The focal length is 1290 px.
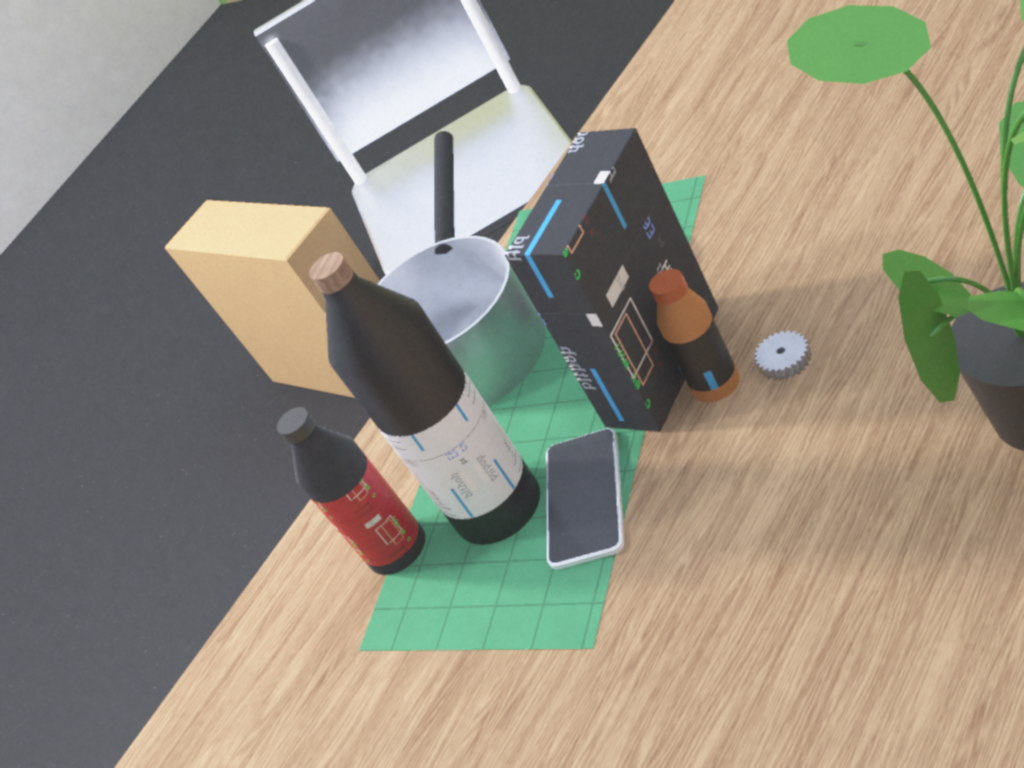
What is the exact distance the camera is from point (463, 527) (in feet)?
3.802

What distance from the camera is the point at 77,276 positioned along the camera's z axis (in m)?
4.107

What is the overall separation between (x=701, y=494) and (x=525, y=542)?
16.4cm

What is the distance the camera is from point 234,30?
4964mm

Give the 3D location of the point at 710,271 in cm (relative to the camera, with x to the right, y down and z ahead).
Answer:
(19.9, -11.3, 129.3)

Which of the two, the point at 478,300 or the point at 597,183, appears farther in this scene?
the point at 478,300

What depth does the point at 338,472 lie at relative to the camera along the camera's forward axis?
3.647ft

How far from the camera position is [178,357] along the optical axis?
11.500 ft

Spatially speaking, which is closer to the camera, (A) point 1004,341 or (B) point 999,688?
(B) point 999,688

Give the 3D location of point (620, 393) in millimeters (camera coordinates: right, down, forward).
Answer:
(96, 8, 1149)

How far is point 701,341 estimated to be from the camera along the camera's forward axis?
3.676 ft

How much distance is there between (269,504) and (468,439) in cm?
189.7

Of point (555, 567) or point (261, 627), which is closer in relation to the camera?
point (555, 567)

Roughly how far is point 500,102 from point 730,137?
136.3 cm

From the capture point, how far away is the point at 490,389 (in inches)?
50.68

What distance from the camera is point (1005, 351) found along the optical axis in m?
0.941

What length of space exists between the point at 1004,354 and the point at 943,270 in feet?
0.247

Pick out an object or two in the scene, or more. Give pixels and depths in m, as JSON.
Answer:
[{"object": "gear", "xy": [783, 355], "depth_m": 1.152}, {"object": "box", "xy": [608, 275], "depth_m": 1.086}]
